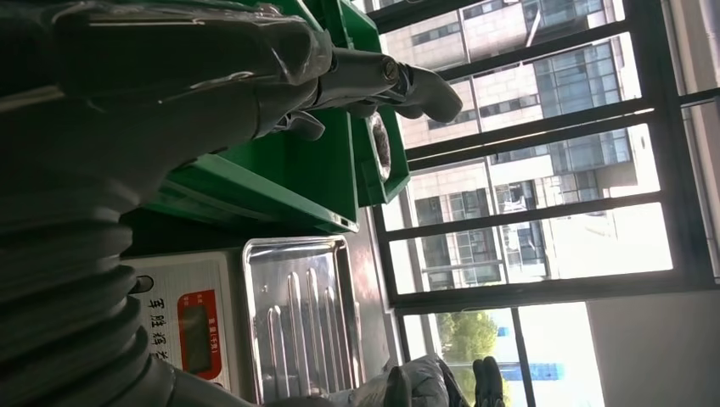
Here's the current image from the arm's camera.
Is the surface at (575, 250) more in the foreground than the surface at (184, 287)?
=> no
is the surface at (564, 224) nearer to camera compared to the surface at (337, 142)
=> no
How far is the surface at (635, 356) from me, looking through this camera? A rough figure will do. Write numbers in words.
=> six feet
the depth at the surface at (667, 351)? A rough figure will do. Write numbers in words.
=> six feet
How far does the camera sit from the surface at (653, 185)? A rough figure will do. Write numbers in words.
=> six feet
